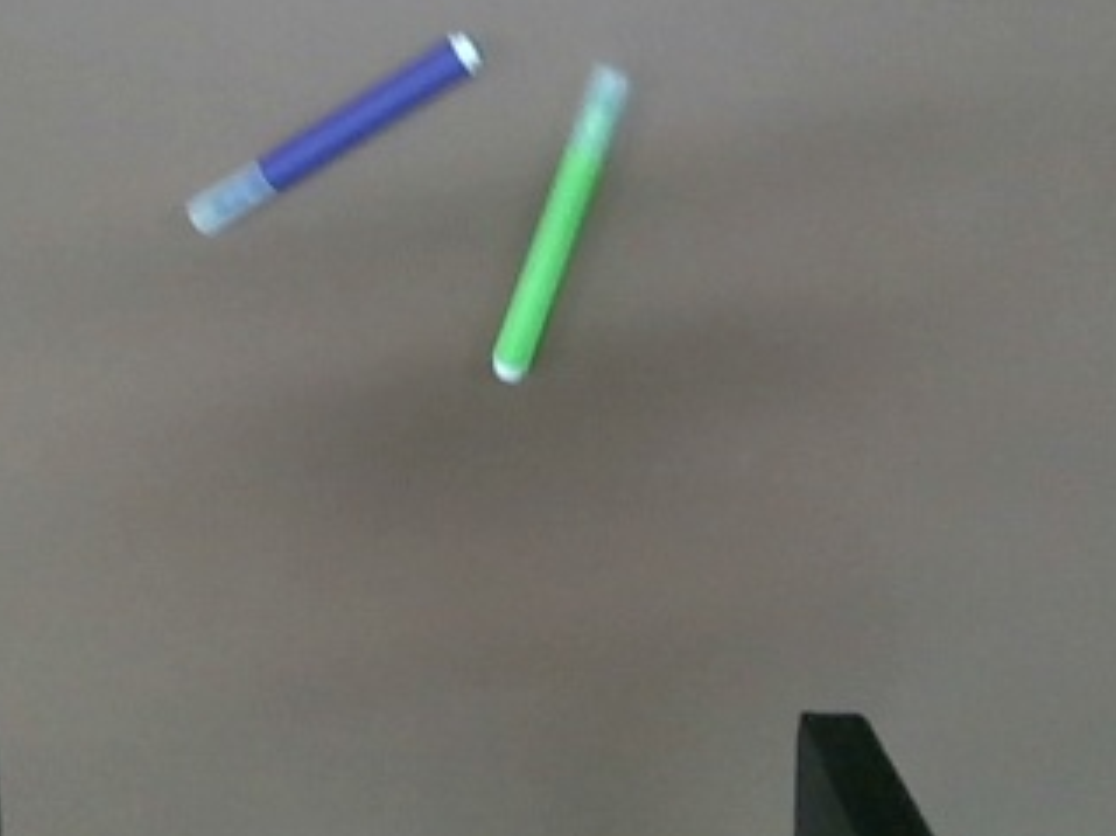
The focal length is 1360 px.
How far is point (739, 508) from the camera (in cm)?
57.3
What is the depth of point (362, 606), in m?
0.589
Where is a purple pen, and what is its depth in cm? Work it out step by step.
Position in the image: (453, 57)
Opposite edges: (192, 223), (474, 47)
Size in the image = sqrt((474 - 192)^2 + (223 - 47)^2) = 332 px
Actual size ≈ 13.5 cm
Distance = focal length * actual size / size in the image = 1360 * 13.5 / 332 = 55.3 cm
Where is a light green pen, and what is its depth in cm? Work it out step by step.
Position in the image: (578, 180)
Opposite edges: (503, 382), (615, 73)
Size in the image = sqrt((615 - 503)^2 + (382 - 73)^2) = 329 px
Actual size ≈ 13.3 cm
Distance = focal length * actual size / size in the image = 1360 * 13.3 / 329 = 55.0 cm
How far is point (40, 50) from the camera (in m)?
0.536
